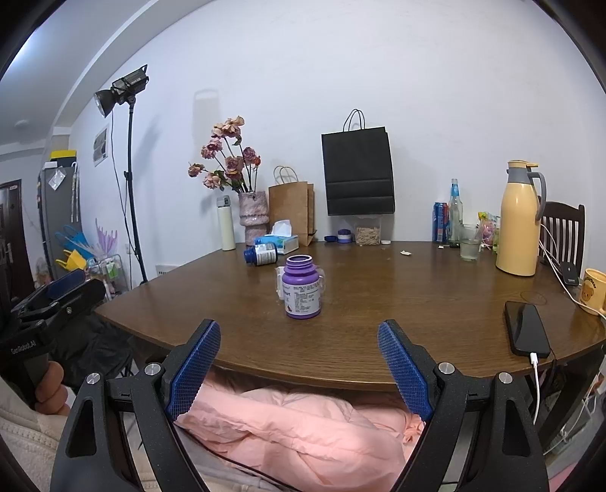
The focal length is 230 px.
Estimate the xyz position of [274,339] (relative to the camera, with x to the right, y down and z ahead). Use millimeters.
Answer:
(-38, 123, 330)

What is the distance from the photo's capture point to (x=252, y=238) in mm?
1005

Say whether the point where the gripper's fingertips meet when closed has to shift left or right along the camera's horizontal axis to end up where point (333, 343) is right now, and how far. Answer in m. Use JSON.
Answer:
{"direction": "right", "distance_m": 0.045}

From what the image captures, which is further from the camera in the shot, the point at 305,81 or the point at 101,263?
the point at 101,263

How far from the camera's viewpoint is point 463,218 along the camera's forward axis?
79.7cm

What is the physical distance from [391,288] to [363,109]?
0.770 metres

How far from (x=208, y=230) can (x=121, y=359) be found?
828mm

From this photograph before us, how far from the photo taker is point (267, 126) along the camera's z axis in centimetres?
95.1

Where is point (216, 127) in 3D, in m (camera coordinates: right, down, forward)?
(-0.340, -0.529, 0.806)

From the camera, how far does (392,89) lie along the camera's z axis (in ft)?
2.427

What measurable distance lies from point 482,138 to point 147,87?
207.5cm

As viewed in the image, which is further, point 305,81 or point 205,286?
point 305,81

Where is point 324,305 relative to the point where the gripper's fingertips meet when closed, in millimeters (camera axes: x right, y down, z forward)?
(45, 53, 297)

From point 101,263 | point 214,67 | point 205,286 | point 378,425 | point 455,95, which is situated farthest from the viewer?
point 101,263

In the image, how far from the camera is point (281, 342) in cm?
32.2

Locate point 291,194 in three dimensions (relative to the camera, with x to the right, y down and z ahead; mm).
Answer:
(-35, -258, 939)

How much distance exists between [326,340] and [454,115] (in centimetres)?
100.8

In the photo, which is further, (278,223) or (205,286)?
(278,223)

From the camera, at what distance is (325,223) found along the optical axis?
0.996m

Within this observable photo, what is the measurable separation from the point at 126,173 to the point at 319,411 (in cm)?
122.2

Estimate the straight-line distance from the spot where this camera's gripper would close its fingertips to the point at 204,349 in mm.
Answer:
58

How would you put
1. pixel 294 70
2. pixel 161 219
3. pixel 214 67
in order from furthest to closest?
pixel 161 219 > pixel 214 67 > pixel 294 70

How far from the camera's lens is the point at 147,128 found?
1.165 meters

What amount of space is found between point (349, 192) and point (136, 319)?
0.766 meters

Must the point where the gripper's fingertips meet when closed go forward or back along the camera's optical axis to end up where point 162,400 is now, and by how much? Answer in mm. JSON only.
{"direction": "back", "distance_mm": 72}

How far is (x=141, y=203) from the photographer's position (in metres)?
1.333

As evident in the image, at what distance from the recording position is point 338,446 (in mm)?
183
